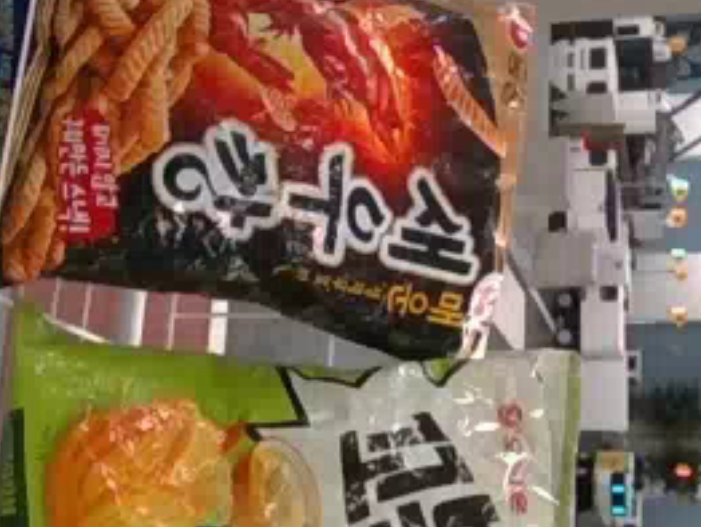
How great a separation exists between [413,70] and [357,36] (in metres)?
0.03

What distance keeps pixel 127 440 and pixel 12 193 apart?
10.2 cm

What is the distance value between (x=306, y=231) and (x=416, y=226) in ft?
0.15

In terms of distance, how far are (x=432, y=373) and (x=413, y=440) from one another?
0.105 feet

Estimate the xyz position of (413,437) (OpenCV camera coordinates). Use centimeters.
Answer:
(2.4, 6.6, 39.6)

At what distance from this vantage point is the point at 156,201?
393 millimetres

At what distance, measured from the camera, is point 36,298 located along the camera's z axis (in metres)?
0.45

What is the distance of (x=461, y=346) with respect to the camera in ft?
1.42

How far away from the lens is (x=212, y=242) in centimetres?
39.6

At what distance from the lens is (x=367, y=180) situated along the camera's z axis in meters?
0.41

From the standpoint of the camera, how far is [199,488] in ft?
1.25

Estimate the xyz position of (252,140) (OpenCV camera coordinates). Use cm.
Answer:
(-3.6, -4.6, 40.2)

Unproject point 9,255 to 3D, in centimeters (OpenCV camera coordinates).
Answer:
(-12.4, -0.3, 39.3)

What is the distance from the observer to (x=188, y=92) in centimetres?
40.2

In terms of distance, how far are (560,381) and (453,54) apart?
0.14 m

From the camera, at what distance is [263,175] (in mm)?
401

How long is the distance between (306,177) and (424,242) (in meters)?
0.06

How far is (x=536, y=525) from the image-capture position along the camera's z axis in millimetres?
392
